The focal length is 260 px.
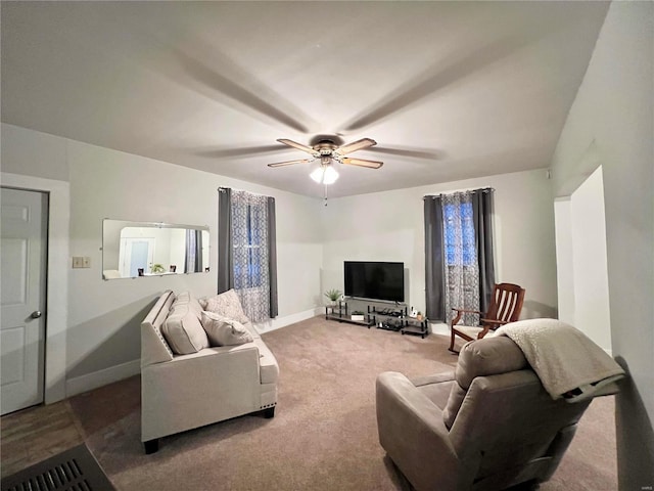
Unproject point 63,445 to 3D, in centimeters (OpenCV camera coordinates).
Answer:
(-198, 150, 197)

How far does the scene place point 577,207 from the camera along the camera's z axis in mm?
3342

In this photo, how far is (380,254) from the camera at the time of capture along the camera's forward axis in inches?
203

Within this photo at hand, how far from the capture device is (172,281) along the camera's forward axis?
342 centimetres

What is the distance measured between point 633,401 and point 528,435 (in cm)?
46

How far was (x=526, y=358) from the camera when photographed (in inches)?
45.3

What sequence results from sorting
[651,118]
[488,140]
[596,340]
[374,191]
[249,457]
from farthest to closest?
[374,191] → [596,340] → [488,140] → [249,457] → [651,118]

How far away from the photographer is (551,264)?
12.1 feet

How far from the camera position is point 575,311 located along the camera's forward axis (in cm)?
335

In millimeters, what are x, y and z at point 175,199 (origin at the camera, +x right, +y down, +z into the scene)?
(-2014, -604, 3473)

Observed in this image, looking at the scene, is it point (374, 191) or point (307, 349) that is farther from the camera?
point (374, 191)

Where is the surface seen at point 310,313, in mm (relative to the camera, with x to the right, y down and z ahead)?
(-354, 1426, 5488)

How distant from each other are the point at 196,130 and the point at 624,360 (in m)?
3.30

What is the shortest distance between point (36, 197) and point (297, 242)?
3612 millimetres

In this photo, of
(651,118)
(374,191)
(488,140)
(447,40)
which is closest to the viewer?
(651,118)

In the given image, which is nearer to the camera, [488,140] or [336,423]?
[336,423]

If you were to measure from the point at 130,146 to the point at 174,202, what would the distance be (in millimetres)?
808

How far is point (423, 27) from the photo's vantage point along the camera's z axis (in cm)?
132

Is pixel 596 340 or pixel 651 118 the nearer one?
pixel 651 118

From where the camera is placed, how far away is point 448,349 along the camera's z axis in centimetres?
370

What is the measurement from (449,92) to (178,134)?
2.39 meters

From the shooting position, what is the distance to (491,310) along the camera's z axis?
3637mm

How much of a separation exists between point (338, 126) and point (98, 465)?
2.46 meters
